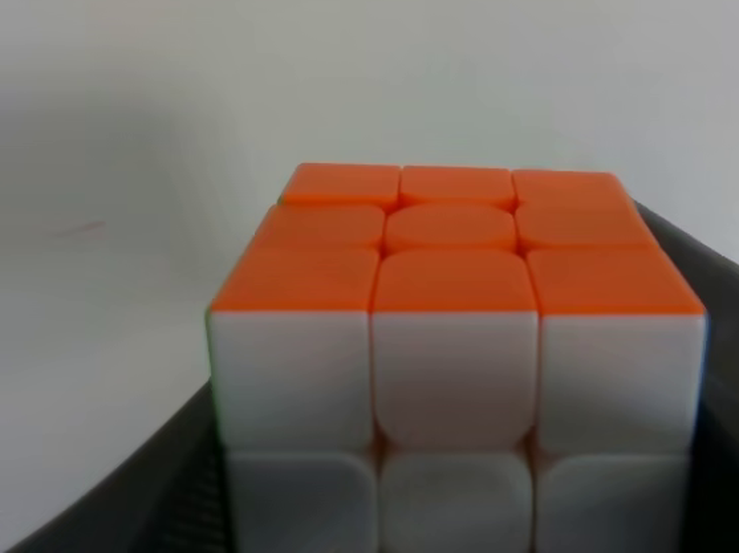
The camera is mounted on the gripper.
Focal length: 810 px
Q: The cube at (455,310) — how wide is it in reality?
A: 0.017 m
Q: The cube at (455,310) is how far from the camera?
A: 0.082 m
